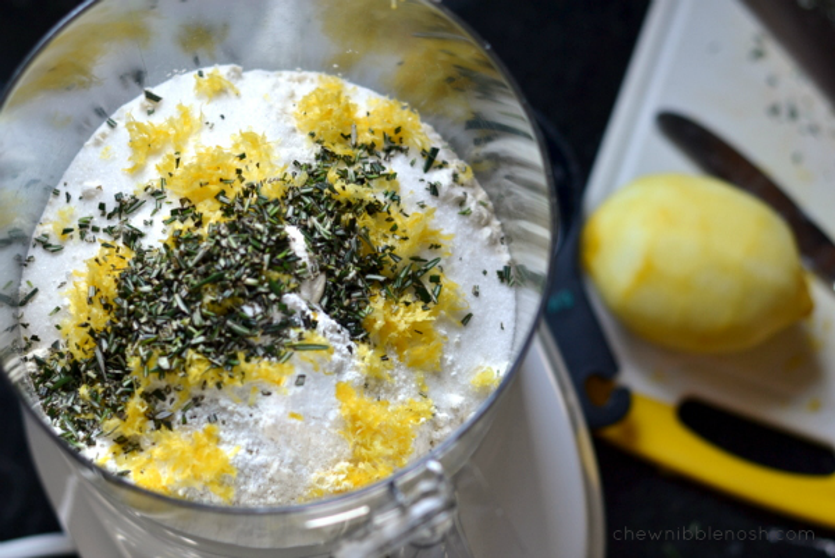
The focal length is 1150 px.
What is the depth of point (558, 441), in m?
0.41
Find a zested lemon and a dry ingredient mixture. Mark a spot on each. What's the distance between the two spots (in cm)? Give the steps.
Zested lemon: at (695, 263), depth ≈ 42.9 cm
Dry ingredient mixture: at (266, 291), depth ≈ 33.4 cm
Difference across the image ≈ 14.8 cm
Depth difference = 42.9 − 33.4 = 9.5 cm
Distance = √(difference across the image² + depth difference²) = √(14.8² + 9.5²) = 17.6 cm
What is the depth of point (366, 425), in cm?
32.9
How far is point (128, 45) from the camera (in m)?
0.38
